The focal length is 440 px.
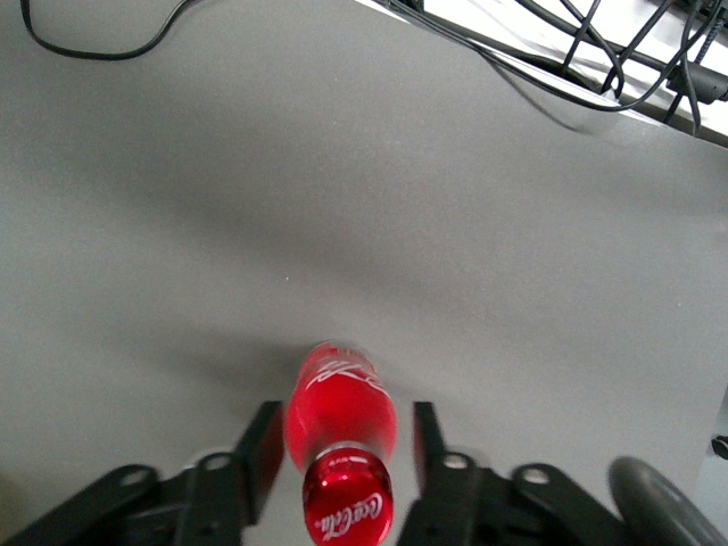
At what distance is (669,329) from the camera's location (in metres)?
0.335

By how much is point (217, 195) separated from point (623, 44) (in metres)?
0.329

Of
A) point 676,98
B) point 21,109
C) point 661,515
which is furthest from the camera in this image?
point 676,98

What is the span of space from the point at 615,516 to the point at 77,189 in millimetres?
334

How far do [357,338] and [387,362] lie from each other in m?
0.027

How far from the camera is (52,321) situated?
11.26 inches

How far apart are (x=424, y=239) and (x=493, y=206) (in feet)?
0.187

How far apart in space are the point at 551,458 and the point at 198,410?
25.6 cm

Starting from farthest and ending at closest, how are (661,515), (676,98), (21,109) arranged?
(676,98) → (21,109) → (661,515)

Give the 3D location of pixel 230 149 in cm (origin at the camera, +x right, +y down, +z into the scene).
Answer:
(-9.6, -8.5, 30.1)

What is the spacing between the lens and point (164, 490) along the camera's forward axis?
106mm

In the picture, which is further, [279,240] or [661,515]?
[279,240]

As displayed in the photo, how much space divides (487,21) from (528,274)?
0.193 metres

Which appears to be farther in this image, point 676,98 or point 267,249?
point 676,98

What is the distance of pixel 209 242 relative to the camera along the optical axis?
11.75 inches

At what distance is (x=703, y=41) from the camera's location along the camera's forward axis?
32.1 centimetres

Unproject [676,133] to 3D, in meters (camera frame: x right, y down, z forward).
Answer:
(0.239, -0.109, 0.338)

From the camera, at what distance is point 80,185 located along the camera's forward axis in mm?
290

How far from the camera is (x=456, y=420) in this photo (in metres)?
0.316

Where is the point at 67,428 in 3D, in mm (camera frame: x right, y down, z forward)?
(-199, 102, 286)

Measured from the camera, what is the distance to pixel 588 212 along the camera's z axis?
0.329m

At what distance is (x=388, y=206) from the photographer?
12.31 inches
